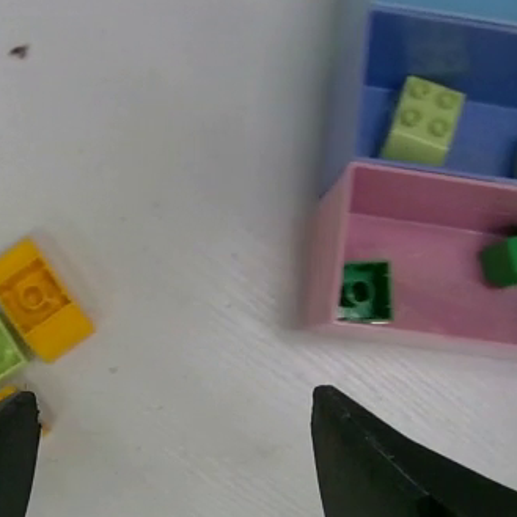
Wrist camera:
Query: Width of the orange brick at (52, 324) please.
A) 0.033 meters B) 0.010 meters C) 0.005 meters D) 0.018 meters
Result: A
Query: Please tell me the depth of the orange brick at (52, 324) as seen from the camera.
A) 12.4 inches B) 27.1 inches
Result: A
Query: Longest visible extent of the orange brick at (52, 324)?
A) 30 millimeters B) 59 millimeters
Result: B
